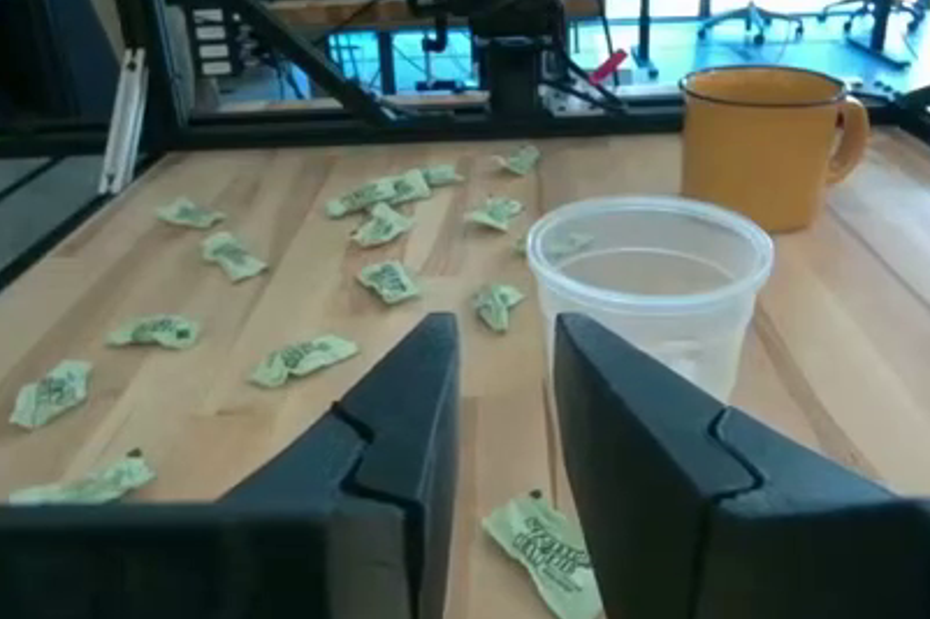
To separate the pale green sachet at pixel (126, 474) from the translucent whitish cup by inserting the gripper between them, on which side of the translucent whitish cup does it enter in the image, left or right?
left
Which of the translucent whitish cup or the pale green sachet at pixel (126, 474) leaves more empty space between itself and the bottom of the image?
the translucent whitish cup
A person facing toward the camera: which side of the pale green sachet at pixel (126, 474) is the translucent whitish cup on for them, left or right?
left
